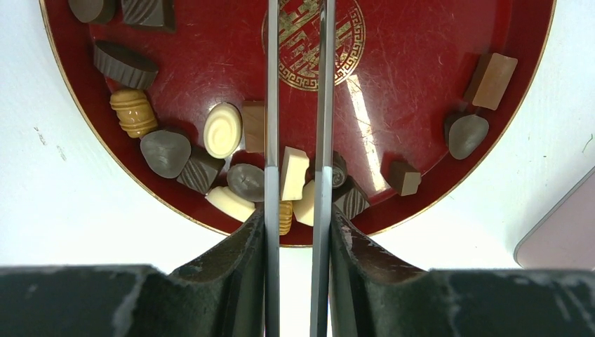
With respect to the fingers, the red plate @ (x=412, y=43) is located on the right.
